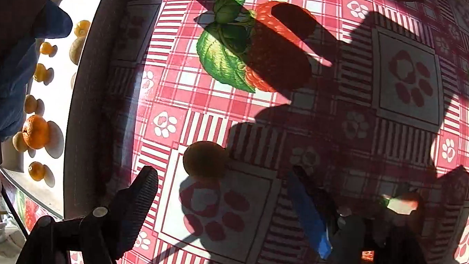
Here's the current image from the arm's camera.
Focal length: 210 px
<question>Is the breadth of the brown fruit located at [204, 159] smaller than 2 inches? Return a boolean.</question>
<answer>True</answer>
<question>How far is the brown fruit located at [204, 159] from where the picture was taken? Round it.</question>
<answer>Around 5 inches</answer>
